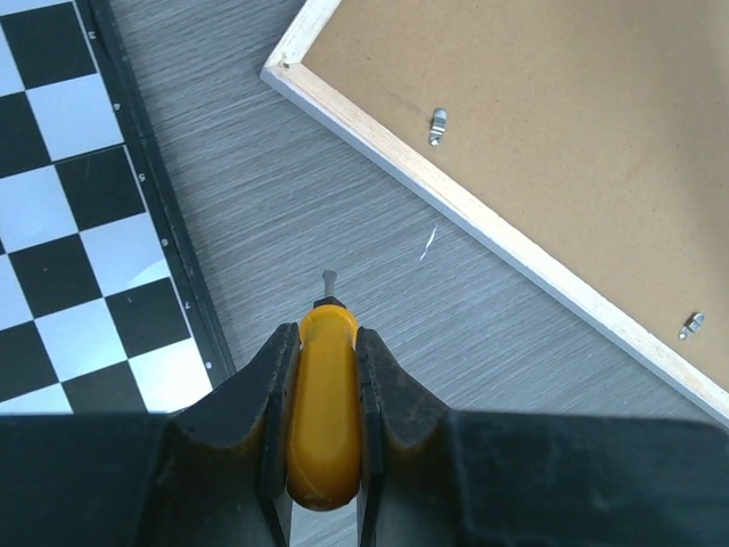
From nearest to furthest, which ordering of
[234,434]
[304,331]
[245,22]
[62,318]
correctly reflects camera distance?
[234,434], [304,331], [62,318], [245,22]

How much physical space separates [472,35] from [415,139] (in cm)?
7.2

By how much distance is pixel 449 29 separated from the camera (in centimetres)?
29.6

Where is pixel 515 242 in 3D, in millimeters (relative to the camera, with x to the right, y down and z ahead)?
(94, -20, 317)

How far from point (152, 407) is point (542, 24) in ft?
1.07

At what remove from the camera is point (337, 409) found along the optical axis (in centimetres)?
10.4

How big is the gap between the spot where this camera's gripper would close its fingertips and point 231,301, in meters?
0.15

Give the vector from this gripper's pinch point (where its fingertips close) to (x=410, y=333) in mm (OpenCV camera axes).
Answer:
(41, 19, 168)

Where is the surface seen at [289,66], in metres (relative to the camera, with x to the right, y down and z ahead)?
(-0.041, -0.112, 0.265)

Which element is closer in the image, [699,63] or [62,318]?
[62,318]

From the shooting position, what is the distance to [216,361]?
0.27 metres

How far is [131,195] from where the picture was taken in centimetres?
24.5

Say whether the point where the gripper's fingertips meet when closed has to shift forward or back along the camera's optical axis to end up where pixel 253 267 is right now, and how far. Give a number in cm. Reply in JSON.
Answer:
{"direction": "forward", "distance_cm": 13.8}

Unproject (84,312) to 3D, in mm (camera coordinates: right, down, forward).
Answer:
(-145, 20, 245)

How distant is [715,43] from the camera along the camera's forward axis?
1.150ft

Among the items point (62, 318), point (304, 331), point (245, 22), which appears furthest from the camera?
point (245, 22)

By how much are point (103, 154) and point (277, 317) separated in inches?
5.09

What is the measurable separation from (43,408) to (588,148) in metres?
0.36

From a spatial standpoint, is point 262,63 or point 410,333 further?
point 410,333

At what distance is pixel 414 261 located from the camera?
0.31 m

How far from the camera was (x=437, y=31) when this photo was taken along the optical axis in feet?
0.96

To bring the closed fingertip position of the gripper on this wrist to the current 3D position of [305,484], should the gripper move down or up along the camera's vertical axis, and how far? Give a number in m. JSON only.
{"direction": "down", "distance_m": 0.021}

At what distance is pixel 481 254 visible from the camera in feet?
1.06

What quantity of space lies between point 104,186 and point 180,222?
4.1cm

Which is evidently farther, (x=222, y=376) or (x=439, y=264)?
(x=439, y=264)

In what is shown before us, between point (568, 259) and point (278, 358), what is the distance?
0.27 m

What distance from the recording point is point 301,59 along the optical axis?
27.3 centimetres
